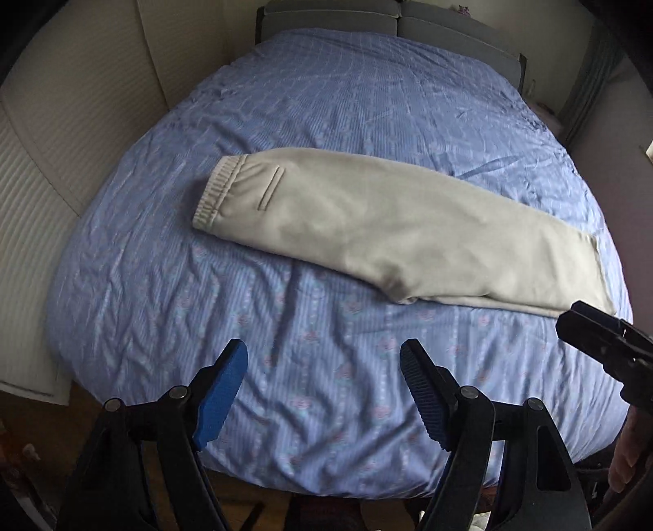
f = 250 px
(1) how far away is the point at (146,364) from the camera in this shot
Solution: 29.2 centimetres
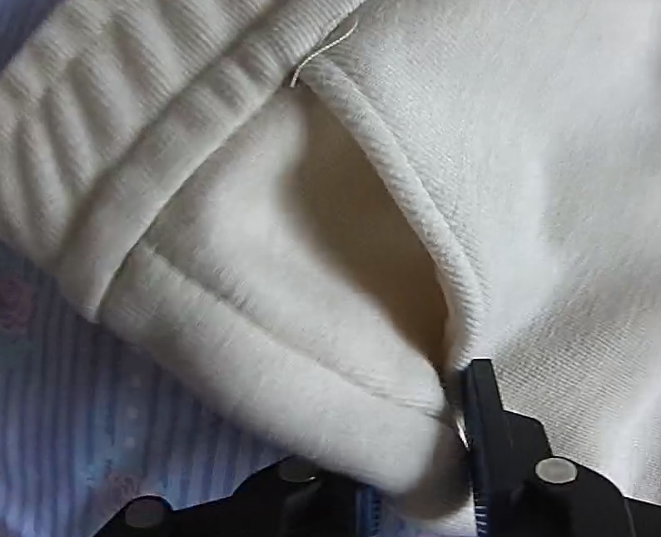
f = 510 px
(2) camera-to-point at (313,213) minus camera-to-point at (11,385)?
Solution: -4.1 centimetres
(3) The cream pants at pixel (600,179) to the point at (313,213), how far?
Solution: 8.3 centimetres
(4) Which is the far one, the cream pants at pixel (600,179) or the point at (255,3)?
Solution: The cream pants at pixel (600,179)
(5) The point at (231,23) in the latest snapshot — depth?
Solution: 10.4 centimetres
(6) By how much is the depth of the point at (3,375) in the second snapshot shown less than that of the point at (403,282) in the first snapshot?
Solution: 16.6 centimetres
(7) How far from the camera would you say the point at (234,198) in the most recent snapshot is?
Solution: 9.9 centimetres
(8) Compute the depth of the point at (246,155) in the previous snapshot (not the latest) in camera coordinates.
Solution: 39.8 centimetres
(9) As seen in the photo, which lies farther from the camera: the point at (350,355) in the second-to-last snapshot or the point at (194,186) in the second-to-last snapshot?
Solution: The point at (194,186) in the second-to-last snapshot
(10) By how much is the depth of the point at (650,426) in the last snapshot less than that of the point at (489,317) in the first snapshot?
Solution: 17.8 centimetres
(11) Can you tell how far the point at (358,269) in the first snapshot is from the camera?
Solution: 32.8 centimetres
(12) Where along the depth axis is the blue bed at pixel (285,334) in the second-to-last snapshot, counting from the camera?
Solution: 31.6 centimetres
